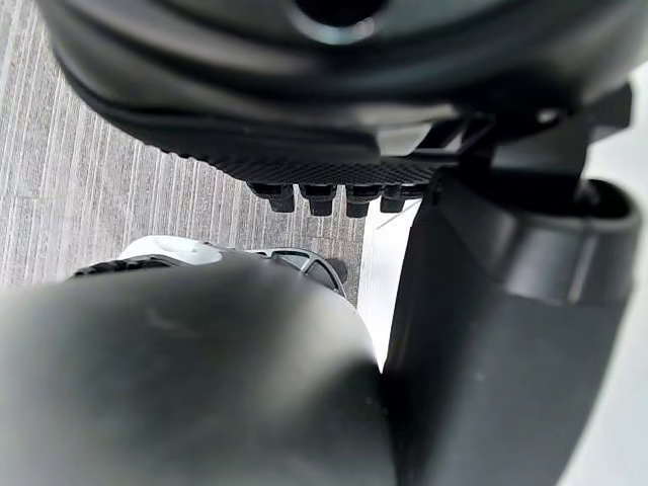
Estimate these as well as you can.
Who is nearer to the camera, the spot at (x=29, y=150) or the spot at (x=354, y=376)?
I'd say the spot at (x=354, y=376).
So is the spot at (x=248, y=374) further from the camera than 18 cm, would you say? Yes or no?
no
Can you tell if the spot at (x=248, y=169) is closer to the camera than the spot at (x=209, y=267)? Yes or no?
yes
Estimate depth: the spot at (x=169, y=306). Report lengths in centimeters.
Somewhere near 9.6 cm.
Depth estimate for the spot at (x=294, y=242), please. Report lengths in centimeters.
The spot at (x=294, y=242) sits about 64.1 cm away.
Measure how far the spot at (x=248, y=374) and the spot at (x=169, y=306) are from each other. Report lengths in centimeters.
Around 3.8 cm.
